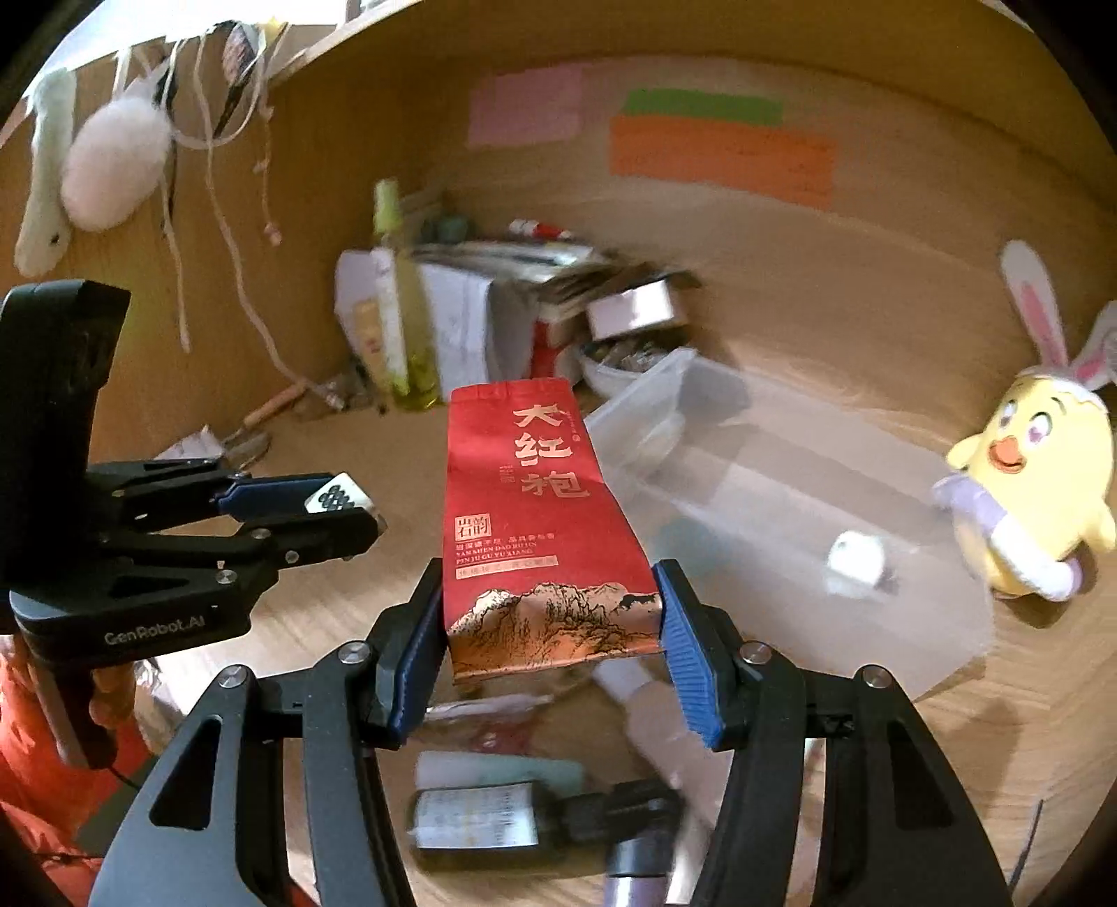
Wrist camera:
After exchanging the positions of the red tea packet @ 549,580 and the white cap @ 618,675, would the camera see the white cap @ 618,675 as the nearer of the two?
yes
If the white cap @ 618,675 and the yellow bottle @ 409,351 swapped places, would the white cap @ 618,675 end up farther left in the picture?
yes
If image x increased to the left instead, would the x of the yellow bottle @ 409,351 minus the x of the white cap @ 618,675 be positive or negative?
positive
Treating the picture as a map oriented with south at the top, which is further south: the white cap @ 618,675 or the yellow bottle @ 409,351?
the yellow bottle
